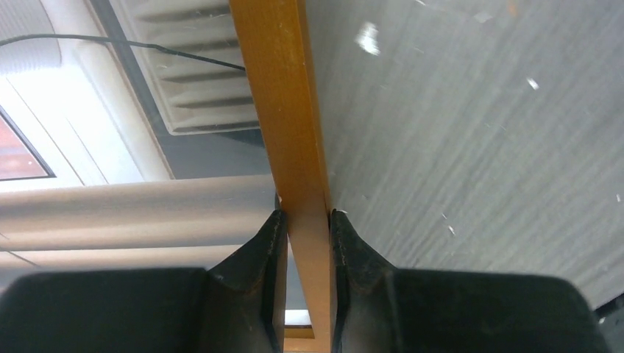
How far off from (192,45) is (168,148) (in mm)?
47

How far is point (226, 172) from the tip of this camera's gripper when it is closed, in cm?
4.2

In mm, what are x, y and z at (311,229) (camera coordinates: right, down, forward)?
(0, 23, 143)

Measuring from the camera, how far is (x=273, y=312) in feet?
0.277

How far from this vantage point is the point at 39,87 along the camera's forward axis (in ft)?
0.391

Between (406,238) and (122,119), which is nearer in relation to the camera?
(122,119)

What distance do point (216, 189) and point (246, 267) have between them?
7.4cm

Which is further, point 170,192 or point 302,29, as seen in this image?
point 170,192

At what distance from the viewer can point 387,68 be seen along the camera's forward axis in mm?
113

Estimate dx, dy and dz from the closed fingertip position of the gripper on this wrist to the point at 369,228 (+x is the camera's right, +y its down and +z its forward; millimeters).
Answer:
(32, 8, 14)

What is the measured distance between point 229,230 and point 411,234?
0.094m

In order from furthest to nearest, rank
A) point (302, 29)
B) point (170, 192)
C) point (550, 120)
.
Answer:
1. point (170, 192)
2. point (550, 120)
3. point (302, 29)

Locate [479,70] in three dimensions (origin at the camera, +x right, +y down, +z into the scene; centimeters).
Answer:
(5.9, -3.8, 11.2)

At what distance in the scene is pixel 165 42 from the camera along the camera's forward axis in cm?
10.6

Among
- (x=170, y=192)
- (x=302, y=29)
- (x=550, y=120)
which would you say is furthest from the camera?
(x=170, y=192)

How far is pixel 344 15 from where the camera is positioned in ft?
0.339

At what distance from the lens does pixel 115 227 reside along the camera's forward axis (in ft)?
0.545

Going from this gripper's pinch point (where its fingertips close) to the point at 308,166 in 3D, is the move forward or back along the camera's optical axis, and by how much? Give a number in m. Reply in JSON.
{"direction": "back", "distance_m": 0.026}

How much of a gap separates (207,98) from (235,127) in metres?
0.015

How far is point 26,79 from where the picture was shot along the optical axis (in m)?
0.117

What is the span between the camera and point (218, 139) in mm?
131

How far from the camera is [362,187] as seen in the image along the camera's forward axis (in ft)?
0.484

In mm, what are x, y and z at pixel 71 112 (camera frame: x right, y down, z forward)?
(-96, -27, 125)

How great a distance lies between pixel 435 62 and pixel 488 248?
0.358 ft

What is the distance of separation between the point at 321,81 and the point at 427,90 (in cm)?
3.9

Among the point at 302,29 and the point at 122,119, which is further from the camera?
the point at 122,119

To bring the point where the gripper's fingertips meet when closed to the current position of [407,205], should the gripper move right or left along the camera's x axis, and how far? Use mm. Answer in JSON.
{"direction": "right", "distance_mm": 48}
